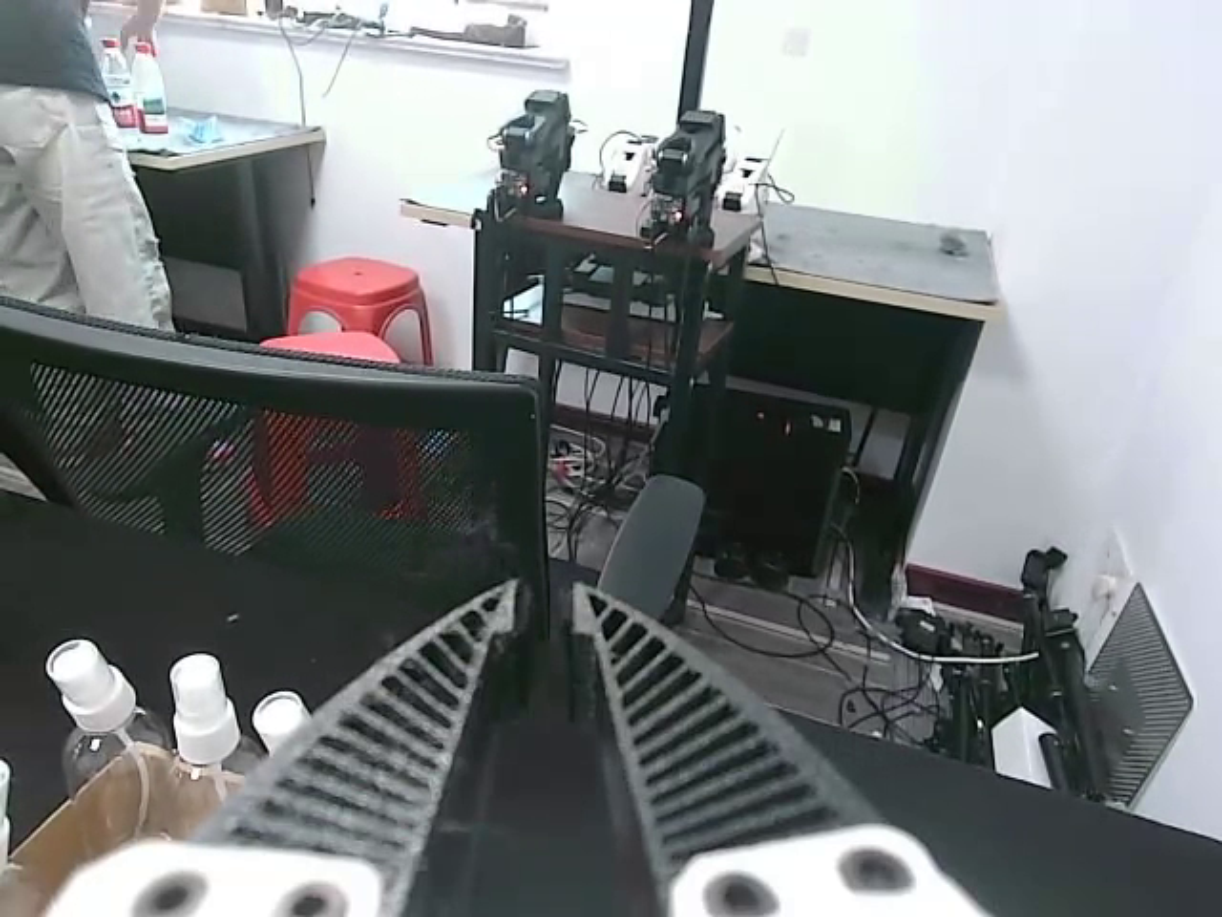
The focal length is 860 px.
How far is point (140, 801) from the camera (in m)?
0.336
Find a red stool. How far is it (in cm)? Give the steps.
Pixel: (346, 295)
Endpoints: (294, 286), (428, 320)
Apparent size = sqrt((428 - 294)^2 + (320 - 286)^2) = 138 px
Real size ≈ 29.1 cm
Depth = focal length * real size / apparent size = 860 * 29.1 / 138 = 181.3 cm
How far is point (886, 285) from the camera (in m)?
1.215
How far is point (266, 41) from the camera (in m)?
1.870
